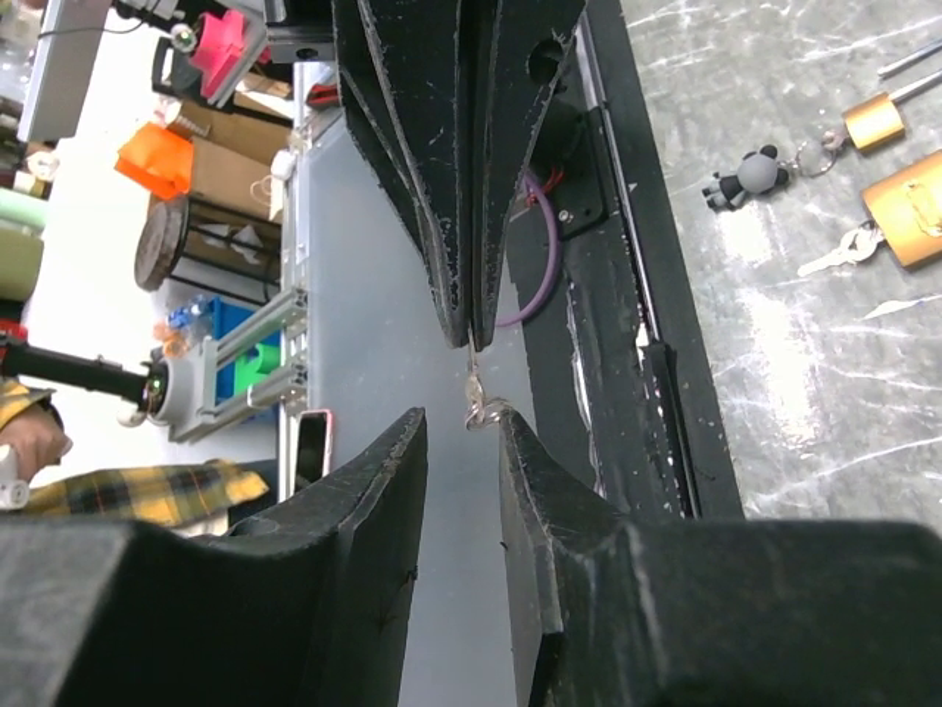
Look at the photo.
- Pushing it away from the image centre, which direction does the key at 861,242 go: right or left?
- Right
- If this photo were flipped top-to-bottom, on which side of centre would the key at 861,242 be: left or right?
- Right
